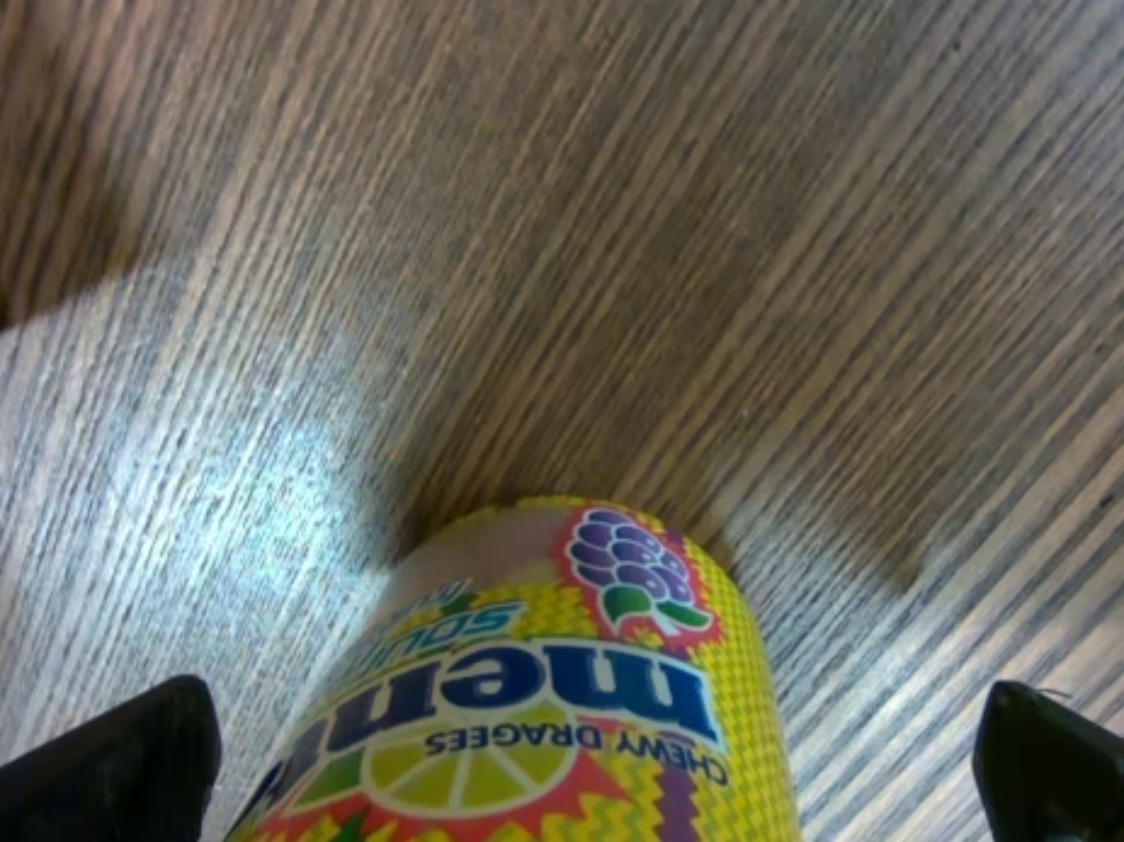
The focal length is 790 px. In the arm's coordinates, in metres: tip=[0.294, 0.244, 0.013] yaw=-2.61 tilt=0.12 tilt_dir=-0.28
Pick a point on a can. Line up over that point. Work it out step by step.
Can: at (537, 729)
Where the gripper would land: (610, 609)
Offset right in the image ≈ -0.003 m
Offset up in the image ≈ 0.017 m (as if seen from straight overhead; perspective puts the point's pixel below the landing spot)
Image right, in the arm's axes = (cos(yaw), sin(yaw)) = (cos(-2.61), sin(-2.61)) = (-0.862, -0.507)
Image up, in the arm's axes = (-sin(yaw), cos(yaw)) = (0.507, -0.862)
Move = offset right * image right + offset up * image up = -0.003 * (-0.862, -0.507) + 0.017 * (0.507, -0.862) = (0.011, -0.013) m
Goal = tip + move = (0.294, 0.244) + (0.011, -0.013) = (0.305, 0.231) m
Length of the move = sqrt(0.011^2 + (-0.013)^2) = 0.017 m
Lined up before moving (within 0.02 m)? 0.017 < 0.02, so yes
